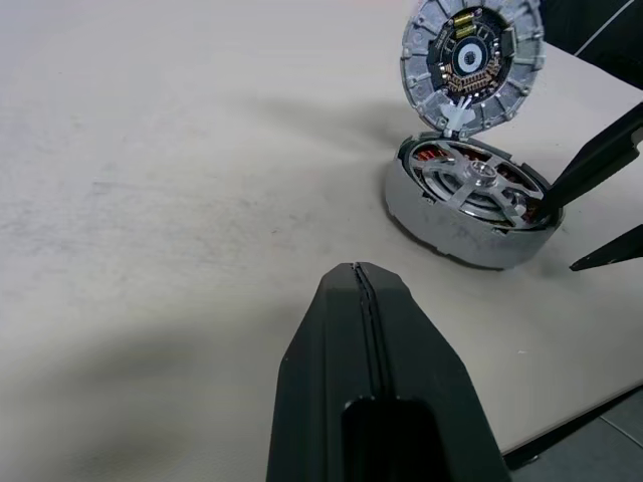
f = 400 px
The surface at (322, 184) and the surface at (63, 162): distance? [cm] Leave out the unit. 12.4
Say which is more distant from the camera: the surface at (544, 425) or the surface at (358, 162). surface at (358, 162)
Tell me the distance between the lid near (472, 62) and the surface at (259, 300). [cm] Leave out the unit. 17.7
